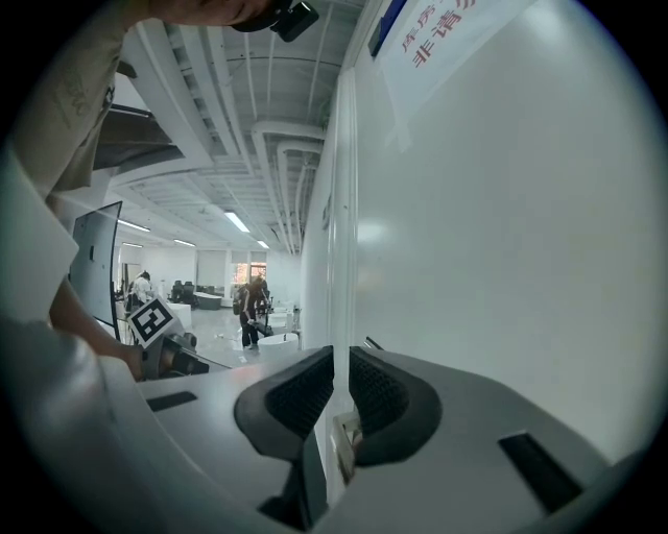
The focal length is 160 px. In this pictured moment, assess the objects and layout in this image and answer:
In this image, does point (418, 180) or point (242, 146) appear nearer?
point (418, 180)

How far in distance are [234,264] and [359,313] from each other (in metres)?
4.312

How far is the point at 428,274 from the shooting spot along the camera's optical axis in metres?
0.128

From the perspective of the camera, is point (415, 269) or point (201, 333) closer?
point (415, 269)

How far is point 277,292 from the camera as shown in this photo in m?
3.972

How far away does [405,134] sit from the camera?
0.145m

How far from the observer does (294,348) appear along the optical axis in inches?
97.10

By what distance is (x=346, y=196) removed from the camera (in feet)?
1.100

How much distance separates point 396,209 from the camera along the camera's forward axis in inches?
6.93

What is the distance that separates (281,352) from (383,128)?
2.836 m

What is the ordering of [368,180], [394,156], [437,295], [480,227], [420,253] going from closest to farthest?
[480,227]
[437,295]
[420,253]
[394,156]
[368,180]

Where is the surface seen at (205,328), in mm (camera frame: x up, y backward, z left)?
(-1455, -3240, 3406)

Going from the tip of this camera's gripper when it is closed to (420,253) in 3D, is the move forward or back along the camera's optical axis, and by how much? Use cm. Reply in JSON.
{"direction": "forward", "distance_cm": 3.3}

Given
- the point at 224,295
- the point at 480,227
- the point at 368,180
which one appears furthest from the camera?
the point at 224,295

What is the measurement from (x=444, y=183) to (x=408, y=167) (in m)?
0.060

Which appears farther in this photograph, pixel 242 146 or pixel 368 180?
pixel 242 146

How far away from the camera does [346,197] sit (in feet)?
1.099

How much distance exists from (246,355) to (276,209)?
2.684m

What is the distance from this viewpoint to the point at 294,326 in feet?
11.479

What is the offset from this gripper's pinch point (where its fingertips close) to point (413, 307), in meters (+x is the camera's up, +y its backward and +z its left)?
(0.018, -0.038, -0.082)

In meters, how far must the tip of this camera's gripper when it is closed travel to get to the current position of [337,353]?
0.264

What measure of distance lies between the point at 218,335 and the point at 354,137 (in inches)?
171.43

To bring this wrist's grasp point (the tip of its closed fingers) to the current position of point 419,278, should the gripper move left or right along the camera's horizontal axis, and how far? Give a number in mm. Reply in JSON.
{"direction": "right", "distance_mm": 84}

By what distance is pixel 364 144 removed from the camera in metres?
0.263

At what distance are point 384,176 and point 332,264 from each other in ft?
0.737

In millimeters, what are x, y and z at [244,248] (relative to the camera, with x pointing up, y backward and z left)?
(589, -3700, 2380)

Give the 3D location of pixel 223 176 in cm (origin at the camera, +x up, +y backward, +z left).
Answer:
(103.4, -134.7, 123.4)
